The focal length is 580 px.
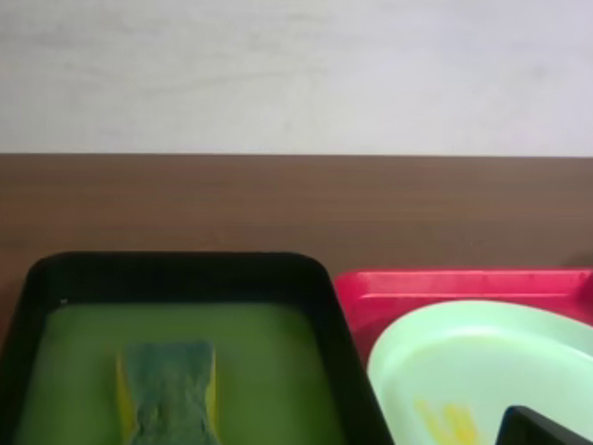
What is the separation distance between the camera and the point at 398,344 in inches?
14.27

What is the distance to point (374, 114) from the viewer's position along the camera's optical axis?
2.101 feet

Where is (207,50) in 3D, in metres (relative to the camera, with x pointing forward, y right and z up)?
(0.565, -0.088, 0.168)

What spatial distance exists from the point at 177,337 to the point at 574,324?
25.1 centimetres

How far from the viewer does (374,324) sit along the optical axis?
39.7cm

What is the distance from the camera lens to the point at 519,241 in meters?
0.527

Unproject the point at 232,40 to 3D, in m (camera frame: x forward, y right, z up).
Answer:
(0.566, -0.064, 0.178)

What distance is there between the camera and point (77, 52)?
53.6 centimetres

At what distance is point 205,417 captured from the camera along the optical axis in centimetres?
27.7

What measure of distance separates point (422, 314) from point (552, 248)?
20.1cm

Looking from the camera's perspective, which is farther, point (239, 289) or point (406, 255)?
point (406, 255)

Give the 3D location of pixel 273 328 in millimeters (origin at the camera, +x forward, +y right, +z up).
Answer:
(374, -16, -69)

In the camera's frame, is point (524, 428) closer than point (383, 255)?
Yes

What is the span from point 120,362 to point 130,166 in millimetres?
309

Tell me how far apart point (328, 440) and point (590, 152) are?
0.567 m

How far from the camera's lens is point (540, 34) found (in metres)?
0.638

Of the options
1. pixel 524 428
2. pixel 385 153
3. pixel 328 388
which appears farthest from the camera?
pixel 385 153

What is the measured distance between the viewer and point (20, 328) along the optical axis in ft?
0.991

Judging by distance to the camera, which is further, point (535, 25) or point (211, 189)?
point (535, 25)

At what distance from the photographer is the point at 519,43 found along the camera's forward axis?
2.089 ft

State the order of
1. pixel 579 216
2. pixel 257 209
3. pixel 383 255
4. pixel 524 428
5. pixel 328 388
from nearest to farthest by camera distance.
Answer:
pixel 524 428 → pixel 328 388 → pixel 383 255 → pixel 257 209 → pixel 579 216

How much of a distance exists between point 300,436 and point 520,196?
40.3 centimetres

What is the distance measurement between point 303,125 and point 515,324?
318mm
